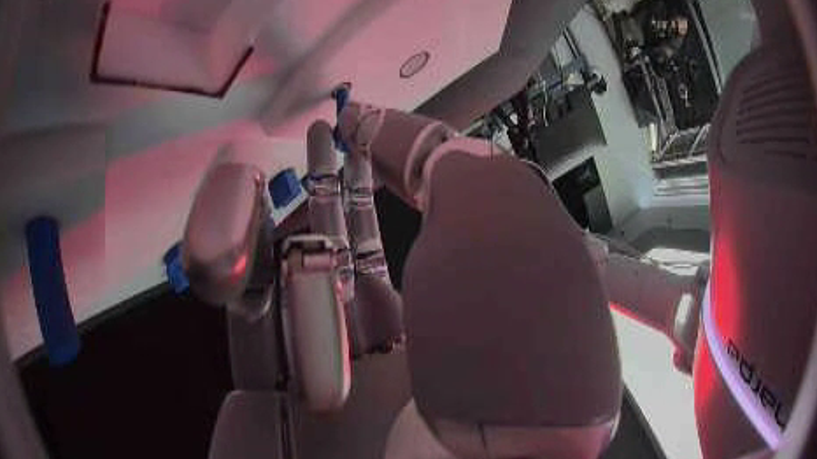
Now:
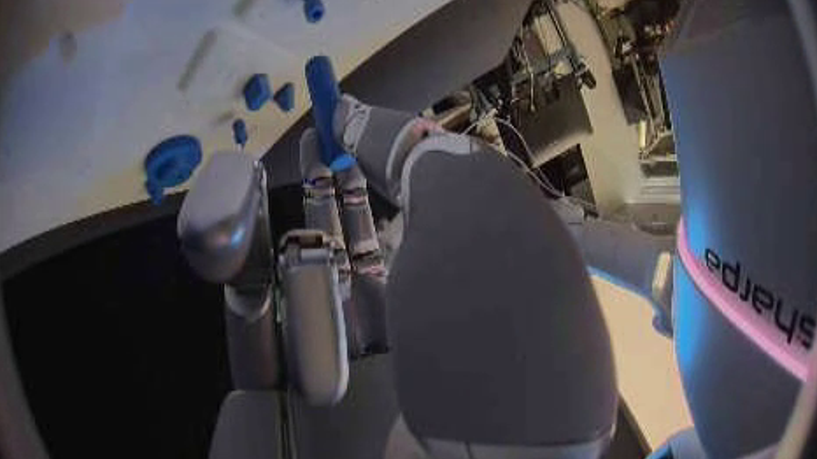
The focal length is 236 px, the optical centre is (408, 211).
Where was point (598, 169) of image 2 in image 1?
[612, 178]
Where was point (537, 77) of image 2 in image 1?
[549, 91]
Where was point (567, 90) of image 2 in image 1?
[579, 101]
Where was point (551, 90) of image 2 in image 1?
[563, 102]
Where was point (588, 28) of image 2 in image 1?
[597, 36]
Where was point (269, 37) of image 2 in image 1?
[295, 137]
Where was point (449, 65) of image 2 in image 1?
[473, 106]
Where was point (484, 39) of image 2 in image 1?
[509, 78]
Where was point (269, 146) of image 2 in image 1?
[291, 208]
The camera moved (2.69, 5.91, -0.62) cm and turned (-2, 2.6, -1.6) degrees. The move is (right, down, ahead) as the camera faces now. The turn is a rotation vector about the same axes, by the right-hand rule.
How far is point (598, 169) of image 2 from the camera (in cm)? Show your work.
In image 1: (612, 178)
Lens distortion: too large to triangulate
Depth ≈ 244.3 cm
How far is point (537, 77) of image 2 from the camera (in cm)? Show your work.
In image 1: (549, 91)
Lens distortion: too large to triangulate
Depth ≈ 127.1 cm
